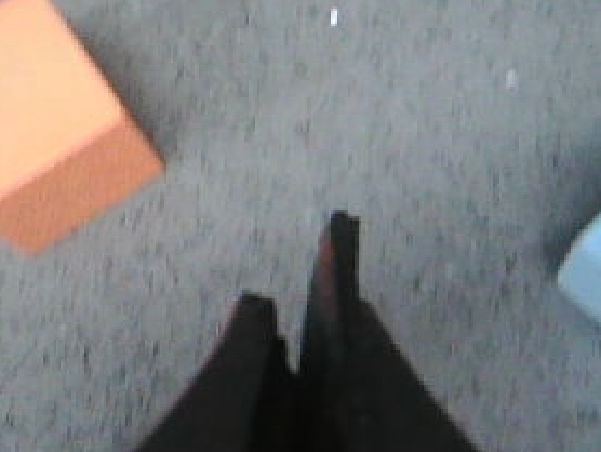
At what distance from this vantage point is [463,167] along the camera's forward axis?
38.4 cm

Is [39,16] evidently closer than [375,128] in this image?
Yes

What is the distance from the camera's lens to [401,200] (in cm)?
38.3

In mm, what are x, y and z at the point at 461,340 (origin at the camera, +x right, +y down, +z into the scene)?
(55, 39, 367)

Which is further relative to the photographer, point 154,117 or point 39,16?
point 154,117

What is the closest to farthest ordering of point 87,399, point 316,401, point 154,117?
point 316,401 < point 87,399 < point 154,117

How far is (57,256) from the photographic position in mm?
391

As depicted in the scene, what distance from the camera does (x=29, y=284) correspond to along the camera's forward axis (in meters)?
0.390

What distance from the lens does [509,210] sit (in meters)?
0.378

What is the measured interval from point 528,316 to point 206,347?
11.2 centimetres

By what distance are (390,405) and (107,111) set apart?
259 mm

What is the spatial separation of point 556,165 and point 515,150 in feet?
0.051

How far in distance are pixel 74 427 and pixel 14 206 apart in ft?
0.267

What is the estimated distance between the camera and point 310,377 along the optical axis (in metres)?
0.124

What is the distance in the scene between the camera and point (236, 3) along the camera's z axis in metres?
0.412

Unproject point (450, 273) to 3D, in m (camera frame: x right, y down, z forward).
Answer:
(0.053, 0.017, 0.374)

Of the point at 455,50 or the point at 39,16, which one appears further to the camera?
the point at 455,50

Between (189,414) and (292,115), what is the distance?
1.008 feet

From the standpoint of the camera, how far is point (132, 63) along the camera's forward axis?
1.344 ft

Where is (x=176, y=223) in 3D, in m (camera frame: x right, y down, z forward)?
(-0.046, -0.001, 0.390)

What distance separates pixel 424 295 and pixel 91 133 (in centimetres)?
12.7

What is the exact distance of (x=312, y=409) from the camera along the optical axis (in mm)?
118

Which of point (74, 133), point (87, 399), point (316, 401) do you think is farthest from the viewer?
point (87, 399)
